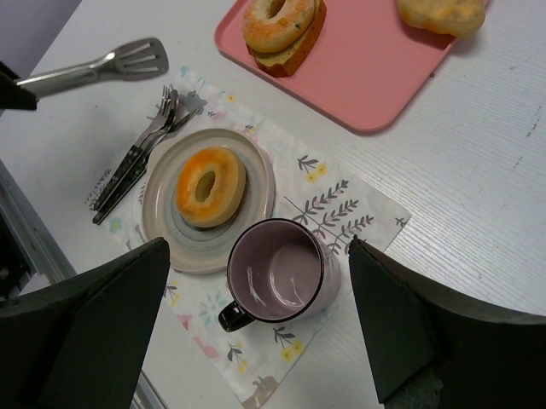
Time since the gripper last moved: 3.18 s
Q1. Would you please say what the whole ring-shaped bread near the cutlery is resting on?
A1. The ring-shaped bread is resting on a round plate.

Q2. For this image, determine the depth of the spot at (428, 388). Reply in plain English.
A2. In this image, the depth of the spot at (428, 388) is roughly 8 centimetres.

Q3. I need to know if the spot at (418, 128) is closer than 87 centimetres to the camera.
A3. Yes.

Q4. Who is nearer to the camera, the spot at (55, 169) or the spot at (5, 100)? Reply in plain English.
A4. Looking at the spot at (55, 169) and the spot at (5, 100), what sits nearer the lens is the spot at (5, 100).

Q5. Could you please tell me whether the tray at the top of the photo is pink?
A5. Yes, it is pink.

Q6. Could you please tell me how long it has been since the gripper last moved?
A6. It has been 3.18 s since the gripper last moved.

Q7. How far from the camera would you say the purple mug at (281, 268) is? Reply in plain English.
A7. In this image, the depth of the purple mug at (281, 268) is roughly 36 centimetres.

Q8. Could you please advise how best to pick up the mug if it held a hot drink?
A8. Upright, by its handle.

